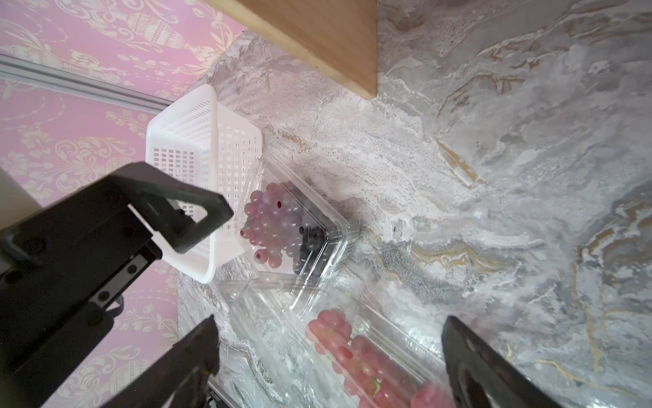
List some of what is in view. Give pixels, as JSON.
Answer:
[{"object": "clear container", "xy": [340, 226]}]

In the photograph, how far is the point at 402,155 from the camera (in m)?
0.248

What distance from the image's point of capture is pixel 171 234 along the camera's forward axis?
163mm

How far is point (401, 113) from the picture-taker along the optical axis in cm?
24.7

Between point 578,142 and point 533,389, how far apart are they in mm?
182

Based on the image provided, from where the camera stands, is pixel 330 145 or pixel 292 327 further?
pixel 292 327

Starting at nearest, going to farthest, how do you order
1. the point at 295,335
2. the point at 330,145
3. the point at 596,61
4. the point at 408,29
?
the point at 596,61, the point at 408,29, the point at 330,145, the point at 295,335

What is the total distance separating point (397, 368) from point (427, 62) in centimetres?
29.5

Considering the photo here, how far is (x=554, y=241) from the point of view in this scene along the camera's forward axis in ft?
0.565

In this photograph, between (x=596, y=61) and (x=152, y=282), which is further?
(x=152, y=282)

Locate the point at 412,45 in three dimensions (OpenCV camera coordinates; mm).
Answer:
(90, -151, 240)

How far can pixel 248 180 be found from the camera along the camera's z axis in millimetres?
358

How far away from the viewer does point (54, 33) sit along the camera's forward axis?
0.465m

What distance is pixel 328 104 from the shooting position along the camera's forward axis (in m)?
0.314

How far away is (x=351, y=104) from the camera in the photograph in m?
0.289

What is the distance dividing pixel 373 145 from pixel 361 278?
15.1 cm

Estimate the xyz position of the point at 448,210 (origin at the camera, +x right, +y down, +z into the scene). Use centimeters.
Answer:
(11.7, 1.0, 21.8)

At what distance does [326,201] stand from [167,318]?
758 mm
